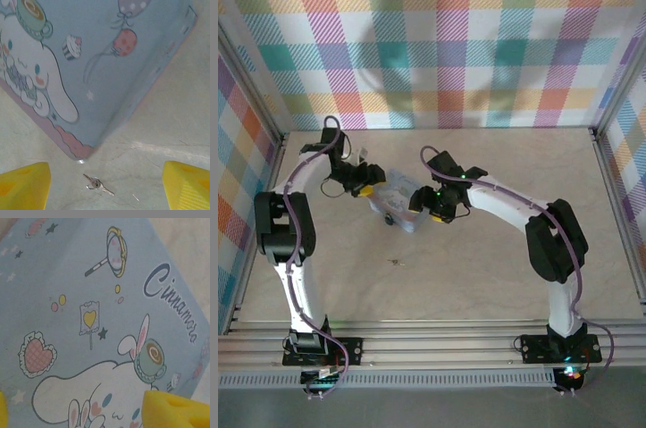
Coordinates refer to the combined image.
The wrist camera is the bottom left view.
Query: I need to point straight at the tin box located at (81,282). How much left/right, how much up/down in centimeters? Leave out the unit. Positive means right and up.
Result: (0, 4)
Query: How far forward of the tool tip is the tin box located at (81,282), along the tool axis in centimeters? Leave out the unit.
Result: 3
